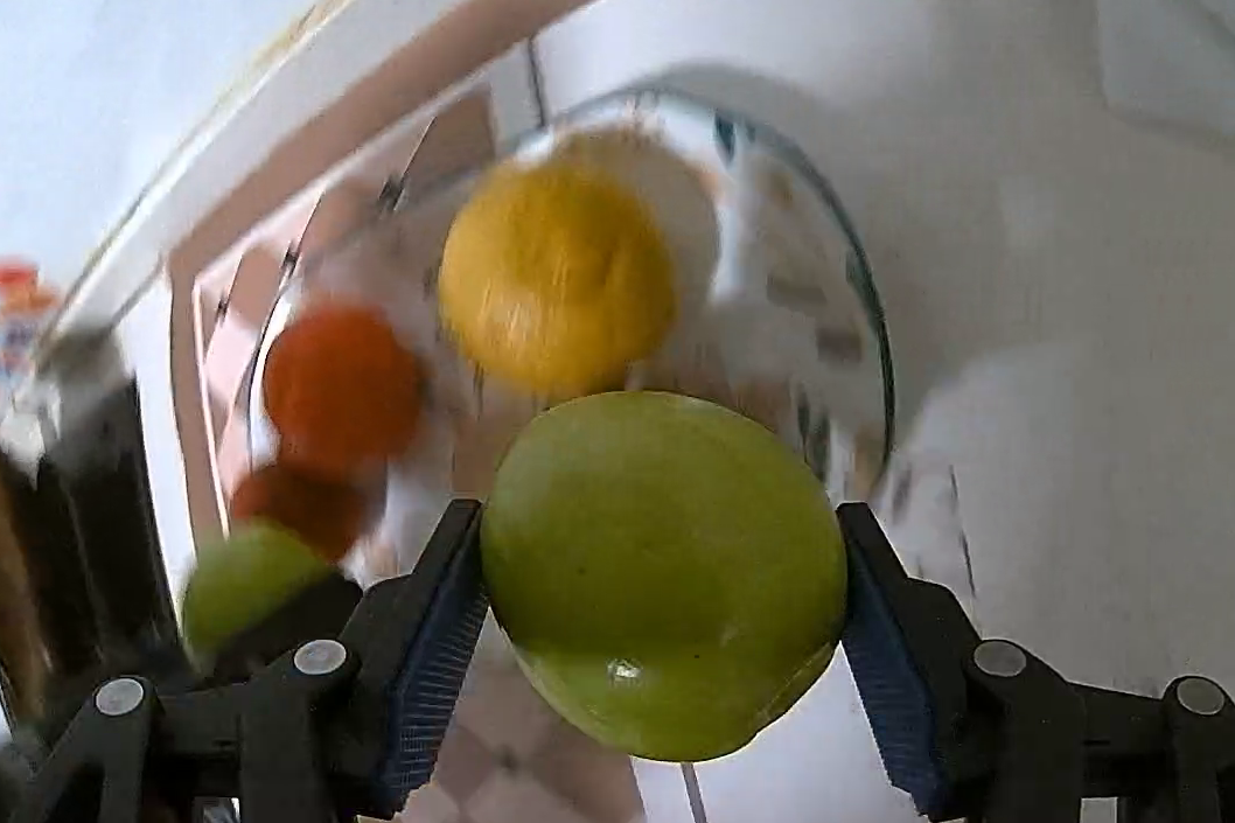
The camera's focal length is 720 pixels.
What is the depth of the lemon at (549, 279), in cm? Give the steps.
Real size: about 5.9 cm
Opposite edges: (439, 279), (672, 279)
Size in pixels = 672 - 439 = 233 px
Distance = focal length * real size / size in pixels = 720 * 5.9 / 233 = 18.2 cm
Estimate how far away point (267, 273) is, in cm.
34.3
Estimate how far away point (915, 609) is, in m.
0.082
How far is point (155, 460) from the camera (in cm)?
43.0
